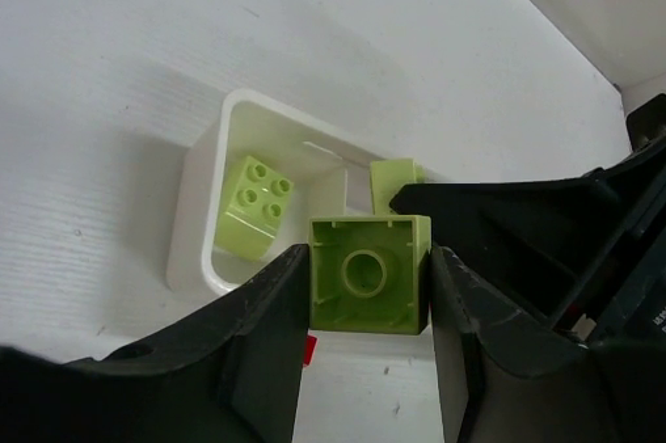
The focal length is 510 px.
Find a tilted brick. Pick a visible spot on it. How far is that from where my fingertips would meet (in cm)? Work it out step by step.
Where the fingertips would meet: at (378, 257), depth: about 14.9 cm
Tilted brick: at (253, 206), depth: about 27.1 cm
Forward = object depth - fingertip depth = 27.1 - 14.9 = 12.2 cm
Right of the fingertips: about -7.1 cm
Down from the fingertips: about -1.4 cm
Distance = sqrt(forward^2 + right^2 + down^2) = sqrt(12.2^2 + (-7.1)^2 + (-1.4)^2) = 14.2 cm
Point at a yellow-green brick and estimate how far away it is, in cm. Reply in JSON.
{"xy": [366, 270], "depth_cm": 14.5}
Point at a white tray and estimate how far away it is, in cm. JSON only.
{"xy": [193, 214], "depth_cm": 22.9}
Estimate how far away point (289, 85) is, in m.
0.341
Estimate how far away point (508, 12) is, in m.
0.623
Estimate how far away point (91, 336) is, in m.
0.223
